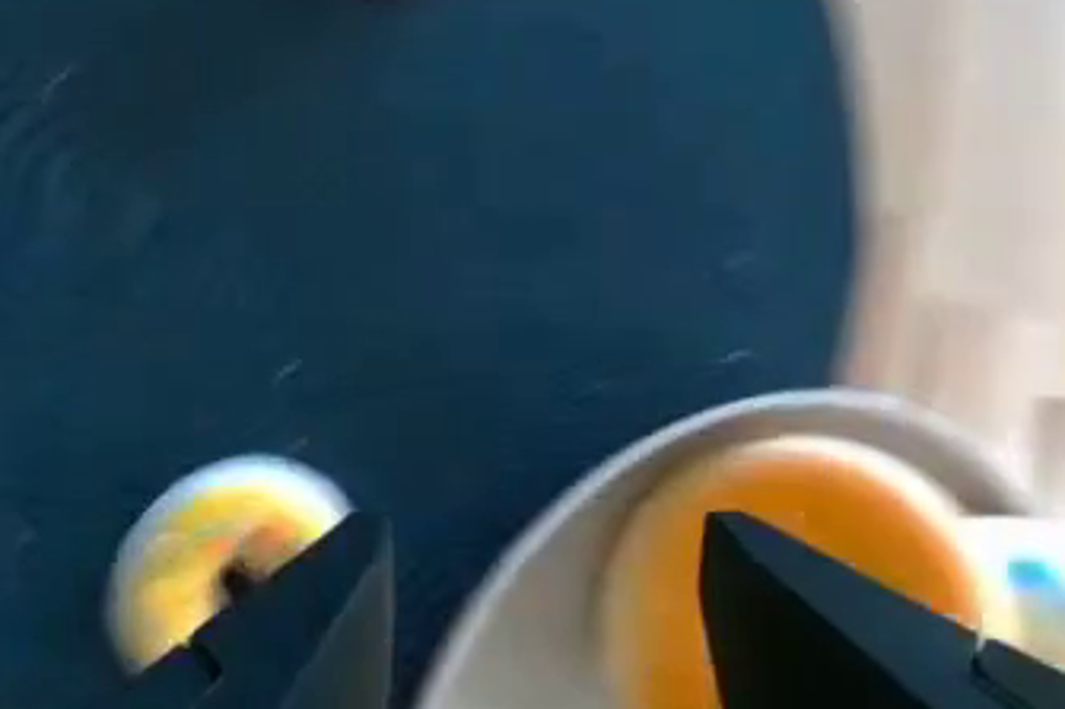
| the yellow-white donut span | 0.05 metres |
| estimated width of the yellow-white donut | 0.02 metres |
| the tan bowl camera depth | 0.21 metres |
